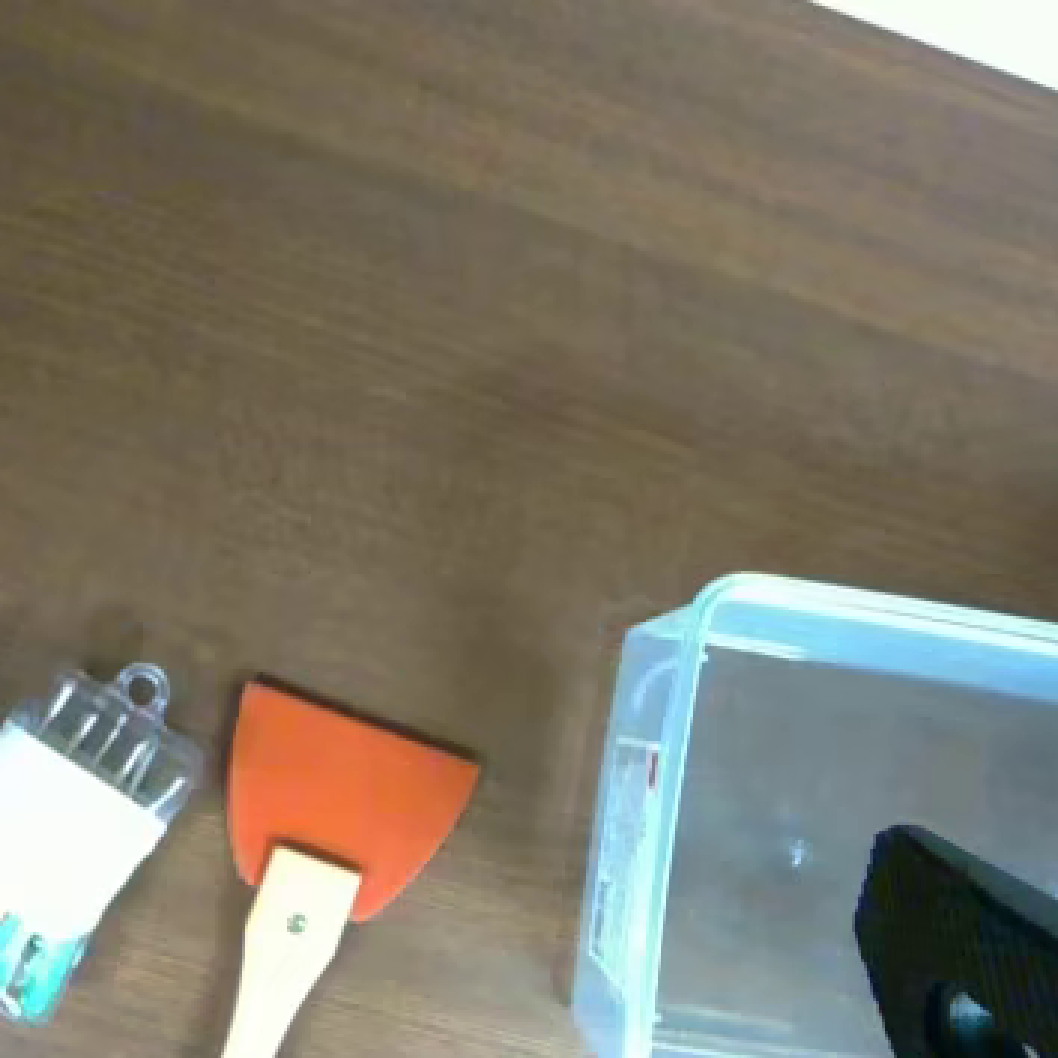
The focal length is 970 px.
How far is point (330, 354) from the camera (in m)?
0.40
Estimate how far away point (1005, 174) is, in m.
0.46
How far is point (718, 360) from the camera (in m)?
0.42
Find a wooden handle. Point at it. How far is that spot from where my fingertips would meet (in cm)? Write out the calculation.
Where the fingertips would meet: at (400, 883), depth ≈ 9.5 cm
Wooden handle: at (297, 922), depth ≈ 35.5 cm
Ahead = object depth - fingertip depth = 35.5 - 9.5 = 26.0 cm
Right of the fingertips ≈ -4.0 cm
Down from the fingertips ≈ 10.6 cm
Distance = √(ahead² + right² + down²) = √(26.0² + (-4.0)² + 10.6²) = 28.4 cm
